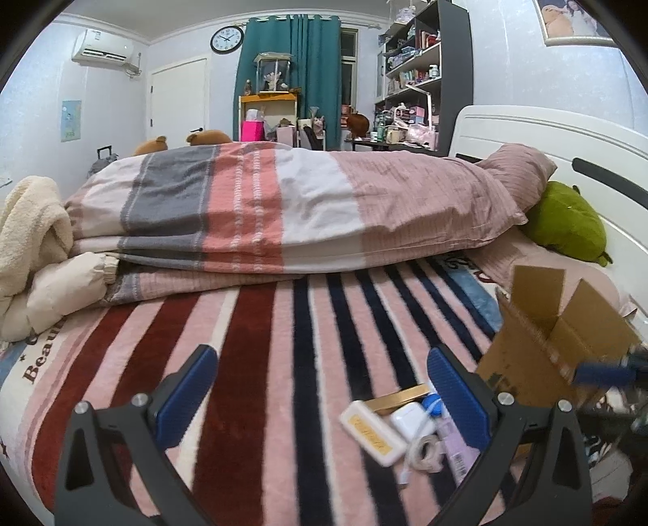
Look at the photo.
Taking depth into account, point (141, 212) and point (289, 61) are 2.650 meters apart.
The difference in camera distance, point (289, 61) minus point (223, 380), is 1.641 meters.
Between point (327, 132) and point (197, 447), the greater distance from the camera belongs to point (327, 132).
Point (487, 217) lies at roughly 0.498 meters from the camera.
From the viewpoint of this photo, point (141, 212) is 0.405 meters away.
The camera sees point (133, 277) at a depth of 0.397 meters.
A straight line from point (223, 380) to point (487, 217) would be 0.635 meters long.
